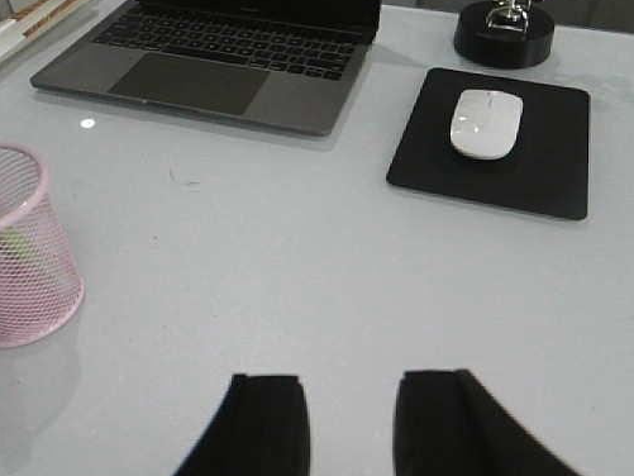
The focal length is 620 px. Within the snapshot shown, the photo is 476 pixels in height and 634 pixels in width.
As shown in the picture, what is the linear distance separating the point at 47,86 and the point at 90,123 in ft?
0.237

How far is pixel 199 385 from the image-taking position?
1.253 ft

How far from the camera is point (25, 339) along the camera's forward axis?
1.321ft

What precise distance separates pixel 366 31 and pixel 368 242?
1.086 ft

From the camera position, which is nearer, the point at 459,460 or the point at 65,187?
the point at 459,460

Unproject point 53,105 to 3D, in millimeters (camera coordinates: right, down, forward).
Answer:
(-250, -126, 610)

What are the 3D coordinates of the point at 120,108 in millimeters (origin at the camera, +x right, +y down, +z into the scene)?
(-186, -123, 605)

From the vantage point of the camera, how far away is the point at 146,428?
1.187ft

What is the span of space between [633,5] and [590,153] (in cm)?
35.2

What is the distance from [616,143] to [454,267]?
0.234m

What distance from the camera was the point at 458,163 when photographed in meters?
0.540

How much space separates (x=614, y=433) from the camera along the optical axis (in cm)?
35.7

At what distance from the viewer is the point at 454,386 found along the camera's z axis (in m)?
0.105

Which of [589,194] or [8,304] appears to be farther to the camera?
[589,194]

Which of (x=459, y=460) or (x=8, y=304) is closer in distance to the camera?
(x=459, y=460)

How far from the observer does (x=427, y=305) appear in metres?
0.427

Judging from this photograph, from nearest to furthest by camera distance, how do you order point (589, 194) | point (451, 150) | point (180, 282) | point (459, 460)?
point (459, 460), point (180, 282), point (589, 194), point (451, 150)

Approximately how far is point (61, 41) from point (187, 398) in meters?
0.500

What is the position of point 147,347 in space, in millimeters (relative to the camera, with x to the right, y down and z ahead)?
(-109, 70, 403)

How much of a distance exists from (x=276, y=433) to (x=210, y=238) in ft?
1.305

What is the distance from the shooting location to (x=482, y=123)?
549 mm

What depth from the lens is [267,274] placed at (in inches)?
17.69

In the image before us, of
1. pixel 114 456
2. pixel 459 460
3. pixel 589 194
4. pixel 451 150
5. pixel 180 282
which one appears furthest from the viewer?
pixel 451 150
